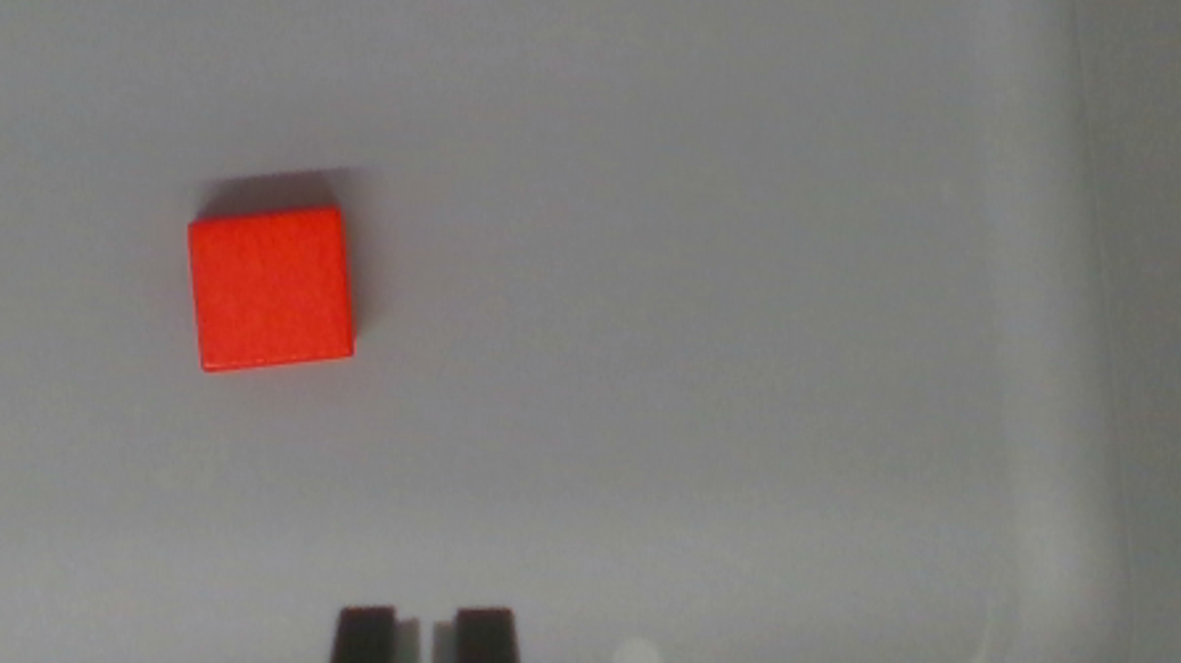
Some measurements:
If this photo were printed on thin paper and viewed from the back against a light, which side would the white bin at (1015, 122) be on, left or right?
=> left
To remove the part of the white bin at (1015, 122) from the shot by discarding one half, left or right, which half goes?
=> right
